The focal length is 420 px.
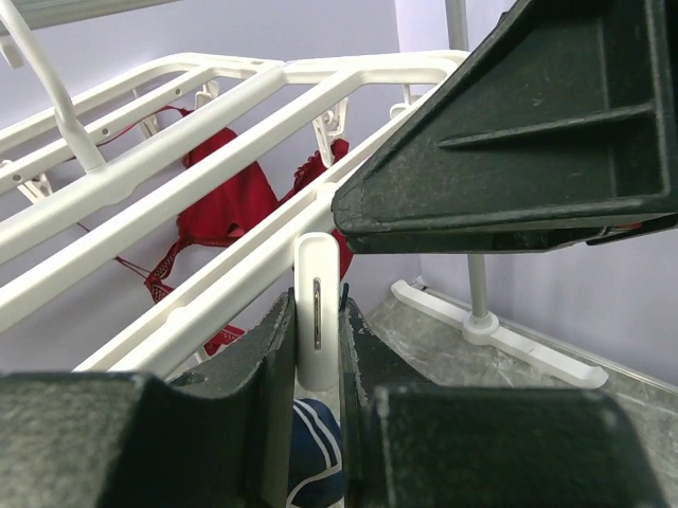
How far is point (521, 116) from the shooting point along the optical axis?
0.111 meters

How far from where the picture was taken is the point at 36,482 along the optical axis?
1.14 inches

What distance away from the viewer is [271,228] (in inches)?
5.85

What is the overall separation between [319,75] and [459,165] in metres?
0.205

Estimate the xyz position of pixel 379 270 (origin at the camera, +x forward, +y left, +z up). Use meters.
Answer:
(0.771, -0.078, -0.025)

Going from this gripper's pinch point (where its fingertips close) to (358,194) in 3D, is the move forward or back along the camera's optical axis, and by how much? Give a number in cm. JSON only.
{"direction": "back", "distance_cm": 3.4}

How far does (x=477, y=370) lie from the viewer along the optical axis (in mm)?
621

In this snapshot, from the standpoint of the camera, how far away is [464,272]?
763 mm

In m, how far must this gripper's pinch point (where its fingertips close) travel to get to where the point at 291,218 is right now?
0.033

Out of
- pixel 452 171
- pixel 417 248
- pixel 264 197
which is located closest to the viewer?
pixel 452 171

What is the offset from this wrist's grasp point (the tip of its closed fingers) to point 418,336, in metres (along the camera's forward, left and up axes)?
(0.556, -0.145, -0.117)

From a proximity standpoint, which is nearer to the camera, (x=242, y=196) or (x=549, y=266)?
(x=242, y=196)

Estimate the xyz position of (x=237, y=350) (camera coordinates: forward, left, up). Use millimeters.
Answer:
(93, 22, -21)

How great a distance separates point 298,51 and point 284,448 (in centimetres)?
53.6

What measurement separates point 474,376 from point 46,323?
1.809 ft

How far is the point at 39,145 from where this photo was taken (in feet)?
1.227

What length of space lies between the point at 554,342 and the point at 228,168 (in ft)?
2.020

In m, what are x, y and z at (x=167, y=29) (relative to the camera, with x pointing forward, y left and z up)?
(0.426, 0.176, 0.236)

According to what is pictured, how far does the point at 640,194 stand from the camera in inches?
3.87

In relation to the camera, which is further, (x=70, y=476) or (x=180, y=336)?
(x=180, y=336)

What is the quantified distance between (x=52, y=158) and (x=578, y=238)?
37.1 centimetres

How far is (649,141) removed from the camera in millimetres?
95

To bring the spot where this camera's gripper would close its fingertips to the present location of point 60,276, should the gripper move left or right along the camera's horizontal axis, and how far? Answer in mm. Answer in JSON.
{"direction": "left", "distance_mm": 113}

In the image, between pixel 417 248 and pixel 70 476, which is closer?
pixel 70 476

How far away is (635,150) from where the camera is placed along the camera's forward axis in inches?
3.93

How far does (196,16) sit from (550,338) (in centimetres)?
67.2

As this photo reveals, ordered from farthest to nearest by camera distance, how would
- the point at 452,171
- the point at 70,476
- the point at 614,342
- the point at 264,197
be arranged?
the point at 614,342 → the point at 264,197 → the point at 452,171 → the point at 70,476
